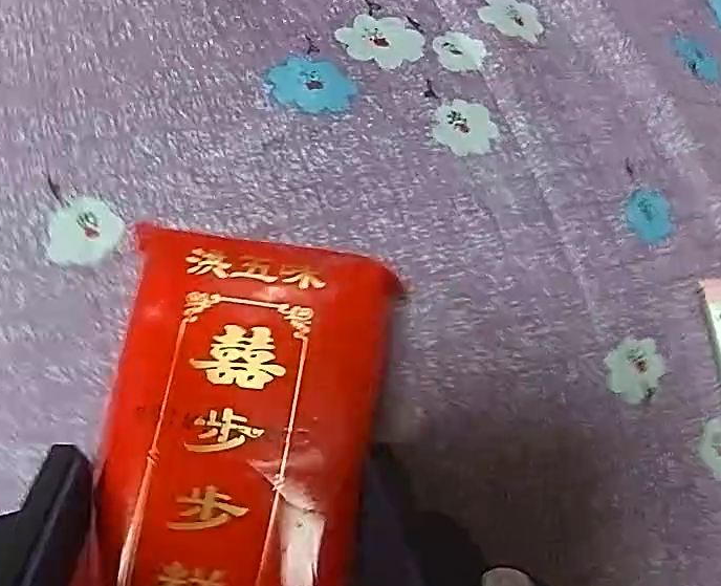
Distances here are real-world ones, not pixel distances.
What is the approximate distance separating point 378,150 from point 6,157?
9.5 centimetres

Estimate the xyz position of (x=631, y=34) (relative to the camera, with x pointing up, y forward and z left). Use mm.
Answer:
(92, 211, -104)

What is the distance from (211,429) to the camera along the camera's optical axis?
11.0cm

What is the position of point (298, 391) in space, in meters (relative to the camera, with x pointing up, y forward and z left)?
(-0.018, 0.116, 0.011)

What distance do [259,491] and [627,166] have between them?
0.484 ft

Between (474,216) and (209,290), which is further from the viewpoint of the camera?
(474,216)

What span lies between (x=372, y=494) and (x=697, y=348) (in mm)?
119

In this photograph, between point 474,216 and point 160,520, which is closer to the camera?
point 160,520

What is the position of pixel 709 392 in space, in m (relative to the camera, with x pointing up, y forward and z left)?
(-0.028, 0.167, -0.103)

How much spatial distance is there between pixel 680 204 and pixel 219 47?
5.82 inches

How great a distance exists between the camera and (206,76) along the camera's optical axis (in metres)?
0.162

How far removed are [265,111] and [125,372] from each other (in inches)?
3.21

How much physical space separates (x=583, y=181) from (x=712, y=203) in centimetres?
5.4

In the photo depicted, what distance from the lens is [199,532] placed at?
0.102 metres

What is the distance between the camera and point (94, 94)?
152 millimetres

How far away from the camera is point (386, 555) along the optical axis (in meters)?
0.094

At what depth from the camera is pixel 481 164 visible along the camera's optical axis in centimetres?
17.3

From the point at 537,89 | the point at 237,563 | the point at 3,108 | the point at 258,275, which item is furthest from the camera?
the point at 537,89

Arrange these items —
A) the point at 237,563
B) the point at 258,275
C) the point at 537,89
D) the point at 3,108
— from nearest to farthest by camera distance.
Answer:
the point at 237,563 → the point at 258,275 → the point at 3,108 → the point at 537,89

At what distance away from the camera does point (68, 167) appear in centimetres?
14.4

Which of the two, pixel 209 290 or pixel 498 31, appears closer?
pixel 209 290

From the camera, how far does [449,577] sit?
0.081 metres

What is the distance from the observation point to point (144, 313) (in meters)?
0.117
